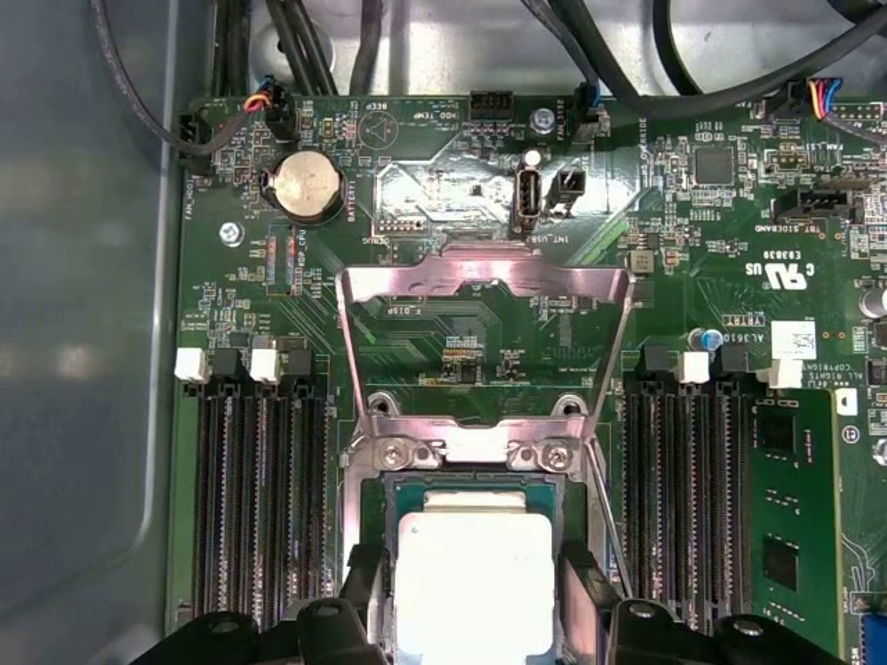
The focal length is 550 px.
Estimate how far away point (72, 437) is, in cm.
12.5
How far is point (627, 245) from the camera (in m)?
0.165
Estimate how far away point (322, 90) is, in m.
0.182
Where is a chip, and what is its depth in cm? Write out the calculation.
Position in the image: (713, 160)
Edge pixels: (695, 166), (732, 166)
Apparent size = 732 - 695 = 37 px
Actual size ≈ 1.1 cm
Depth = focal length * actual size / apparent size = 550 * 1.1 / 37 = 16.4 cm
